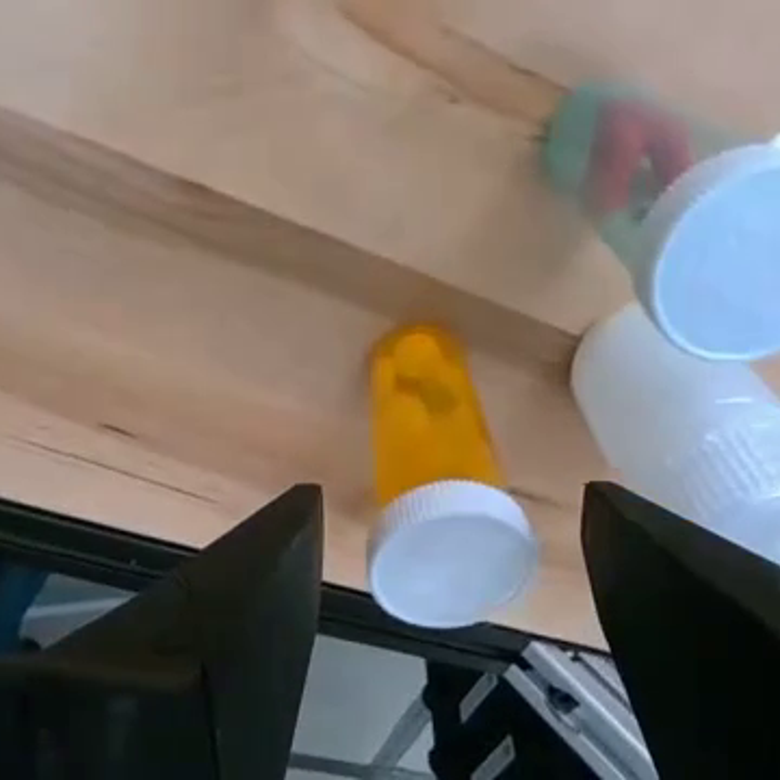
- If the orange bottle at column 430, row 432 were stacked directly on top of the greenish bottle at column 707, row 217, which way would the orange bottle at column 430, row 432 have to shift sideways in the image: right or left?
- right
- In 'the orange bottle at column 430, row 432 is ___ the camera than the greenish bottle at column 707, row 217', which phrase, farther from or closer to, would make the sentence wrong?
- closer to
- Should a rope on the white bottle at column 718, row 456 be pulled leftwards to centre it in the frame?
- yes
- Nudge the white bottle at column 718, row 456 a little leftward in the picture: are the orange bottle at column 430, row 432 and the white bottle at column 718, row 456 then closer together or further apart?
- closer together
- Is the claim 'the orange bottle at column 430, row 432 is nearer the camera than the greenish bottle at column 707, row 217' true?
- no
